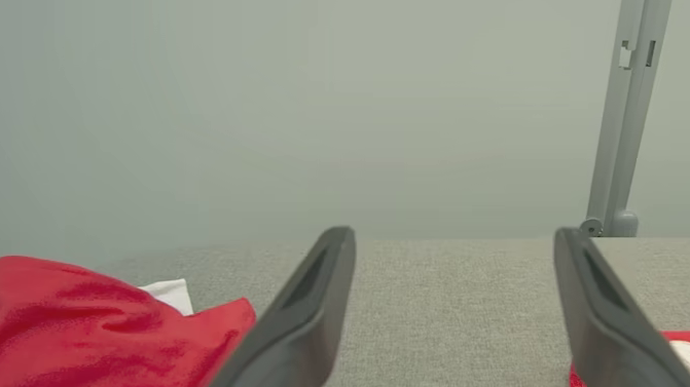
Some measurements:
Estimate the distance that separates pixel (x=553, y=5) and pixel (x=605, y=382). Give it in centimetres.
63.9 cm
depth from camera for pixel (x=28, y=198)
Give it in centimetres.
83.4 cm
Do you think pixel (x=448, y=9) or pixel (x=109, y=340) is closer to the camera?
pixel (x=109, y=340)
Need depth of pixel (x=74, y=14) from the camera. Give it in centimetres.
70.4 cm
In this picture, how far from the camera is pixel (x=553, y=5)? Give it in centimetres.
60.6 cm
What distance separates pixel (x=605, y=382) from the camera? Give it in centimetres.
7.3 cm
Where along the depth axis is pixel (x=385, y=349), counting from the camera? Give it in centimetres.
31.1 cm
